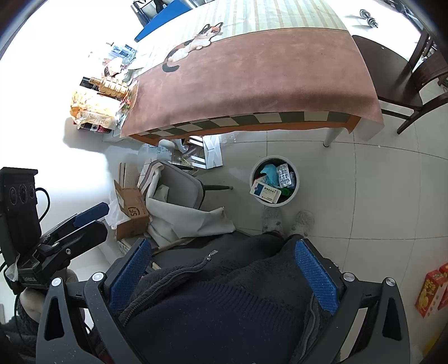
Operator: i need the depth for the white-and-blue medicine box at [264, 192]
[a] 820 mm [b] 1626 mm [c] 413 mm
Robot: [a] 820 mm
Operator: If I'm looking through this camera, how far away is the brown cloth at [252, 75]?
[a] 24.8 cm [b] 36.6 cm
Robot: [b] 36.6 cm
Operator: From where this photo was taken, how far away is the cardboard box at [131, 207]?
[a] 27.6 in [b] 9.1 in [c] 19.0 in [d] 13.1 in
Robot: [a] 27.6 in
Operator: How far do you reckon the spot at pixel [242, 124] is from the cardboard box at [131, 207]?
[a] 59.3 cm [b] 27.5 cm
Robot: [a] 59.3 cm
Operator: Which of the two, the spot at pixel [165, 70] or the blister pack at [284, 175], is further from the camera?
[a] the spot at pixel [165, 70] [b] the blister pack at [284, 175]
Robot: [b] the blister pack at [284, 175]
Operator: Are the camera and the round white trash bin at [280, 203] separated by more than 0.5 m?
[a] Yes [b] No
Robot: [a] Yes
